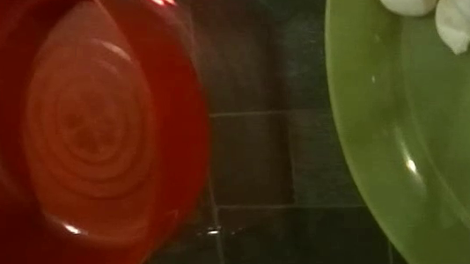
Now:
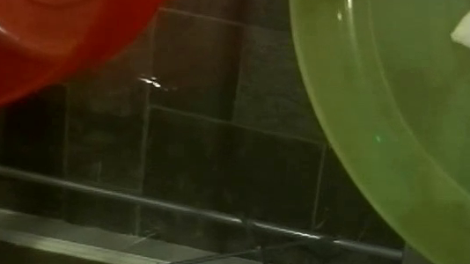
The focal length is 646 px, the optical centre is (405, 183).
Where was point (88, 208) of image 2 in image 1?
out of view
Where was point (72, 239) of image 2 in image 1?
out of view
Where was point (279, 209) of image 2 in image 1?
out of view
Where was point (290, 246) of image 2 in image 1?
out of view
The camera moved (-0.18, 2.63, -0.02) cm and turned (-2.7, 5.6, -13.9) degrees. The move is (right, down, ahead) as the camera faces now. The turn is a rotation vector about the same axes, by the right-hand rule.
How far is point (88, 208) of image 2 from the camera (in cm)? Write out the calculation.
In image 1: out of view, so can't triangulate
Depth by eye ~ 111.8 cm
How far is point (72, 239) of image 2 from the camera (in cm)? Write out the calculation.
In image 1: out of view, so can't triangulate
Depth by eye ~ 109.0 cm
